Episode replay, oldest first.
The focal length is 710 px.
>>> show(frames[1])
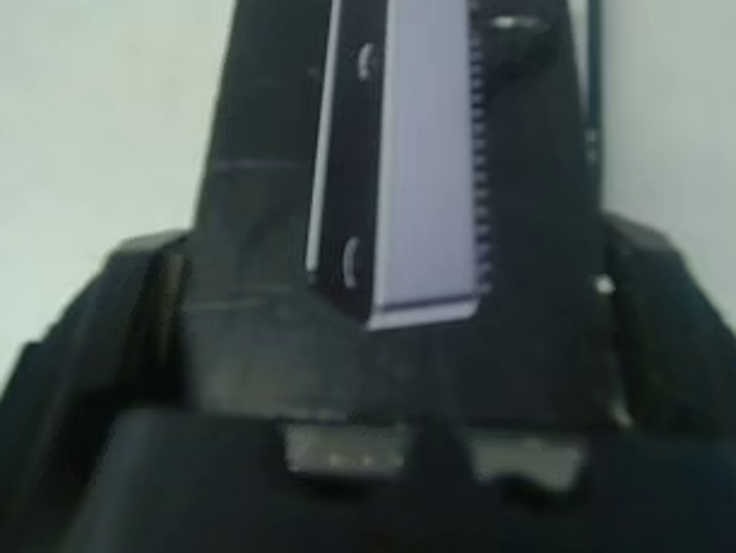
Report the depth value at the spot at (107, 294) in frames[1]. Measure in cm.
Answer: 8.7
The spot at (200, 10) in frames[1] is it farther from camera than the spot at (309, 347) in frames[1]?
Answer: yes
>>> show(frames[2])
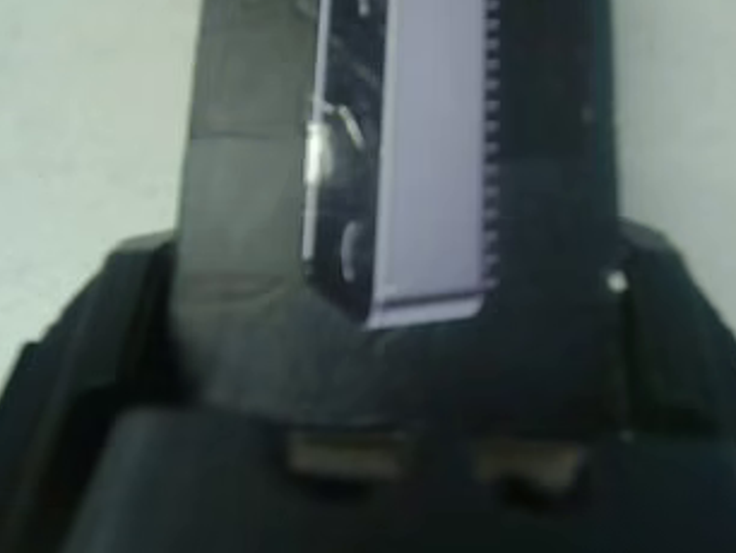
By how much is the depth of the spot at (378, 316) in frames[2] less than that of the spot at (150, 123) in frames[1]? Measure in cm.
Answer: 9.7
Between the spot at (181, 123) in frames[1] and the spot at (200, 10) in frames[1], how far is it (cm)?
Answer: 3.7
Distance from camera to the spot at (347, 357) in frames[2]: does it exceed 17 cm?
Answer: no
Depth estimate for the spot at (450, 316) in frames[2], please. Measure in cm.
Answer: 8.4
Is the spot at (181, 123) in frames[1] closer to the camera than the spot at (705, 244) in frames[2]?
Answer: no
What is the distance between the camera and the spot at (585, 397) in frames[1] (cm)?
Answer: 7.9
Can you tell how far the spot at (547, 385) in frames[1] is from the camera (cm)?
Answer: 8.0
